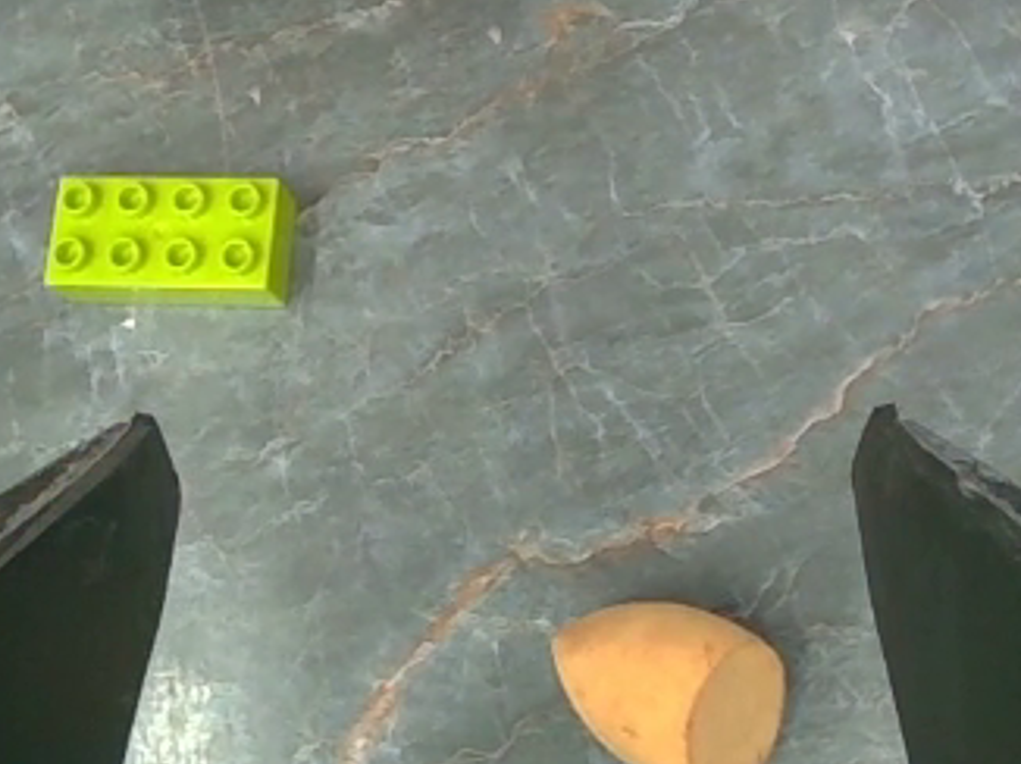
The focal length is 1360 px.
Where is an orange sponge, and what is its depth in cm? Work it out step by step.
Location: (674, 699)
Edges: (555, 654), (781, 729)
Span in the image = sqrt((781 - 555)^2 + (729 - 654)^2) = 238 px
Physical span ≈ 5.6 cm
Depth = focal length * physical span / span in the image = 1360 * 5.6 / 238 = 32.0 cm
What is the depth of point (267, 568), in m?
0.359
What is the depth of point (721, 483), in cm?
35.1
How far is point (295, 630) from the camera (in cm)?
35.4
